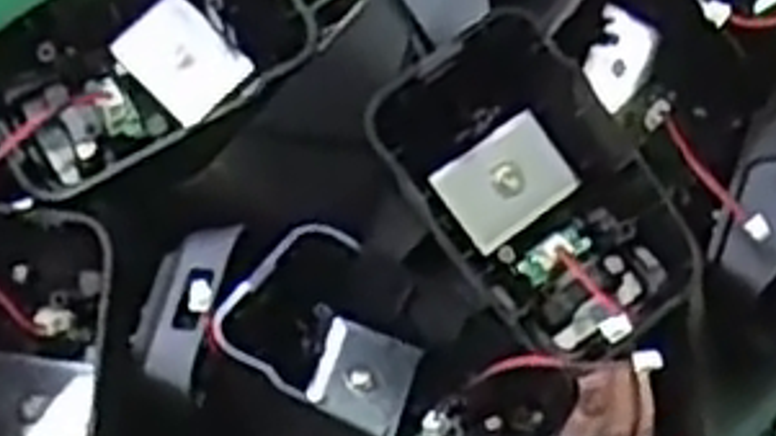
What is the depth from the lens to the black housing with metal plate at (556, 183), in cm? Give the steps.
Edge pixels: (415, 65), (704, 359)
Actual size across the line of sight ~ 8.7 cm
Size in pixels = sqrt((704 - 415)**2 + (359 - 65)**2) = 412 px
Focal length ~ 1470 px
Depth = focal length * actual size / size in pixels = 1470 * 8.7 / 412 = 31.0 cm
